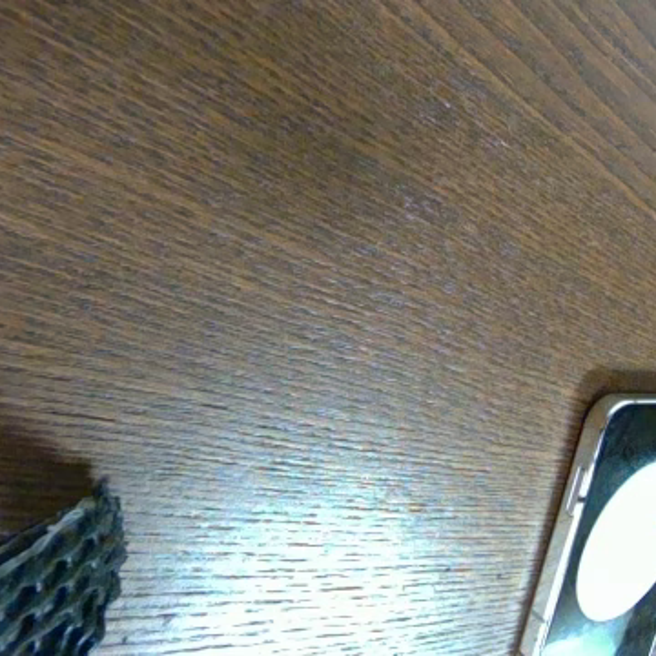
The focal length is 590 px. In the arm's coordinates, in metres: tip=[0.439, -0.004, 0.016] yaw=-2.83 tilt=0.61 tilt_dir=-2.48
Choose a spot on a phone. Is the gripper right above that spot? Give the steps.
Phone: at (653, 436)
Going straight down, the gripper lands at: (316, 462)
Gap right in the picture ≈ 0.106 m
Gap up in the picture ≈ -0.017 m (measured parallel to the ground, though from here the point appears above the landing spot)
Picture right, in the arm's axes = (cos(yaw), sin(yaw)) = (cos(-2.83), sin(-2.83)) = (-0.952, -0.307)
Picture up, in the arm's axes = (-sin(yaw), cos(yaw)) = (0.307, -0.952)
Move = gap right × picture right + gap up × picture up = 0.106 × (-0.952, -0.307) + (-0.017) × (0.307, -0.952) = (-0.106, -0.016) m
New position = tip + move = (0.439, -0.004) + (-0.106, -0.016) = (0.333, -0.020) m
Length of the move = √((-0.106)² + (-0.016)²) = 0.107 m
Lined up (within 0.02 m)? 0.107 ≥ 0.02, so no
